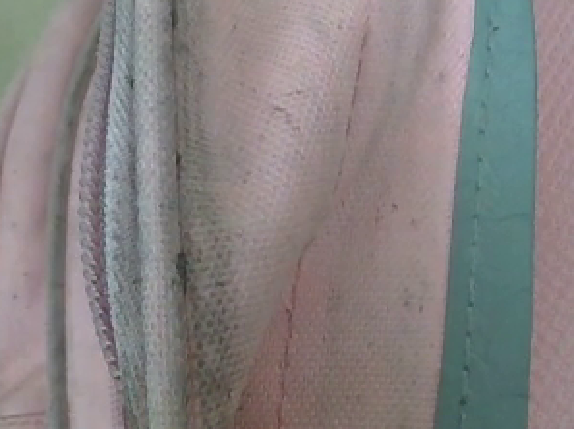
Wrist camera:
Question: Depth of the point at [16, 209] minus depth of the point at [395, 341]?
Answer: The point at [16, 209] is 0.051 metres farther back.

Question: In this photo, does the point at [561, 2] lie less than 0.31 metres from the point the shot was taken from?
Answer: yes

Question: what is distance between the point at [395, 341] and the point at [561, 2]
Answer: It's about 0.078 metres.

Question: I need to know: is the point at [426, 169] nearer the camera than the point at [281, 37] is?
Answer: no

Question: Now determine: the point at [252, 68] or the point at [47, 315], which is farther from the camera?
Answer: The point at [47, 315], it's more distant.

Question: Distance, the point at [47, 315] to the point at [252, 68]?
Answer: approx 0.095 metres

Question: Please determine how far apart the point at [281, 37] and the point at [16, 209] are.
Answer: Just about 0.100 metres.

